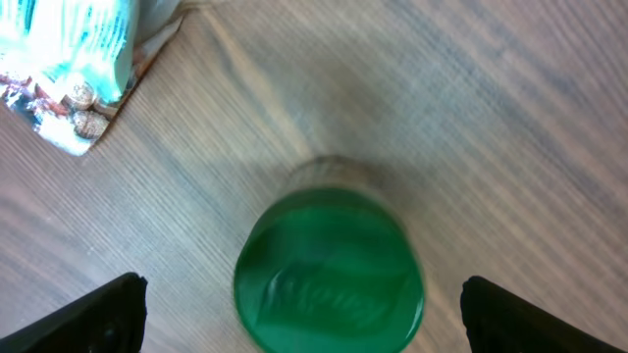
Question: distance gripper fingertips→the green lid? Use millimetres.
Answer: 9

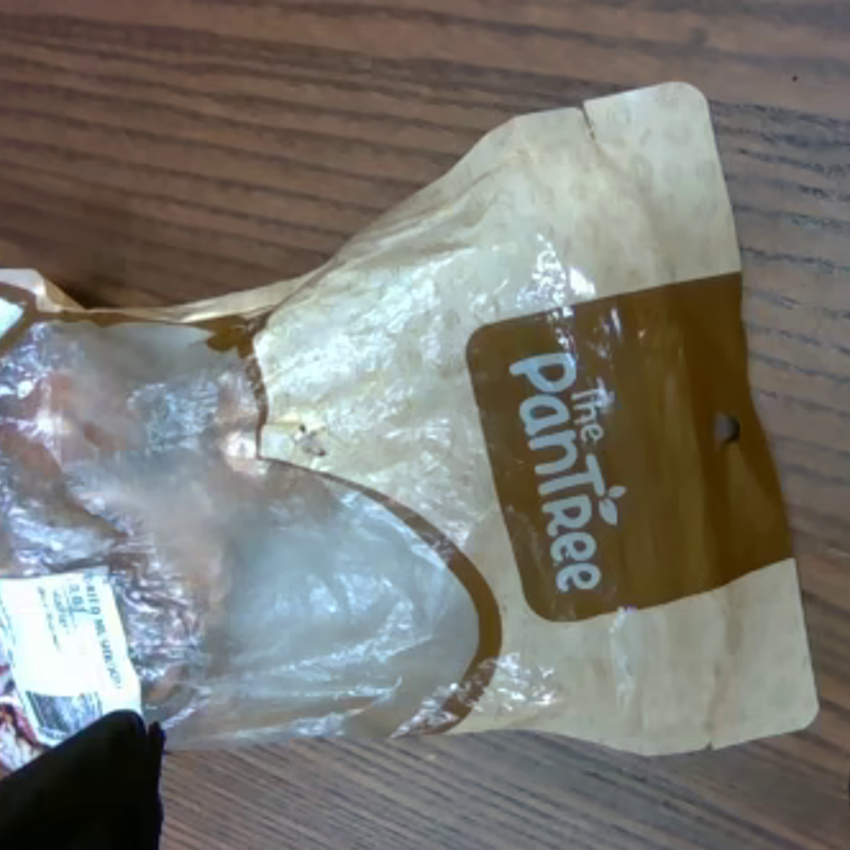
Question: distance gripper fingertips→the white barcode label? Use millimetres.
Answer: 157

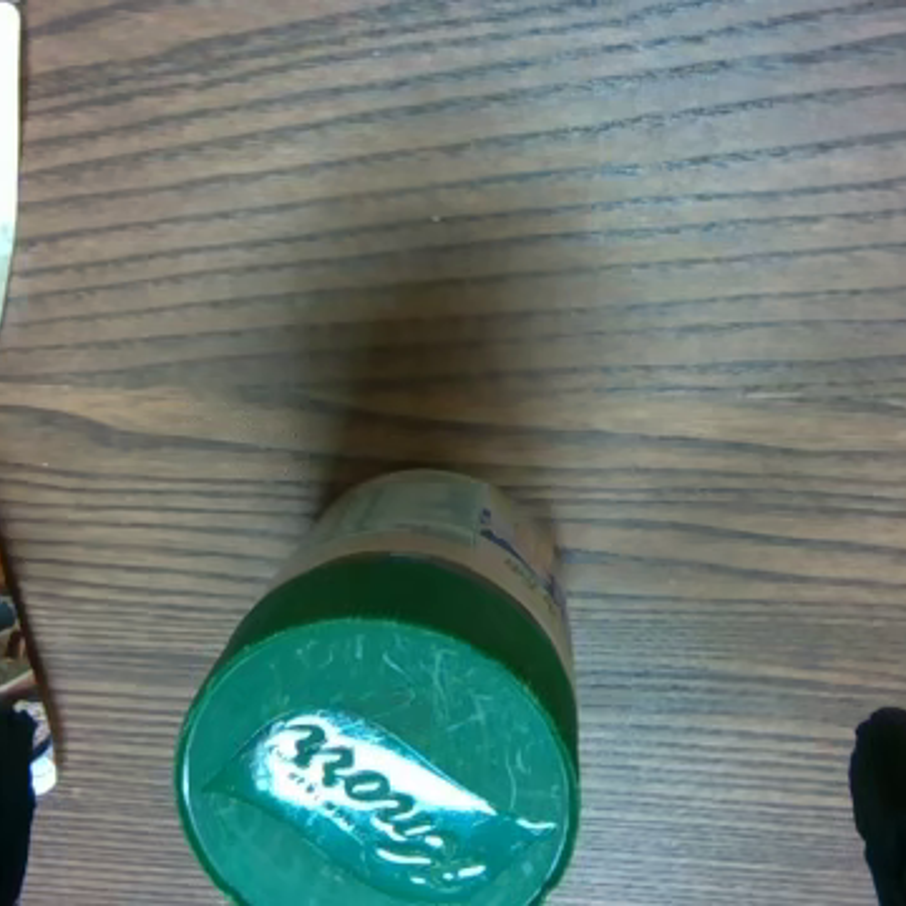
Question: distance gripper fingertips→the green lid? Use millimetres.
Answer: 34

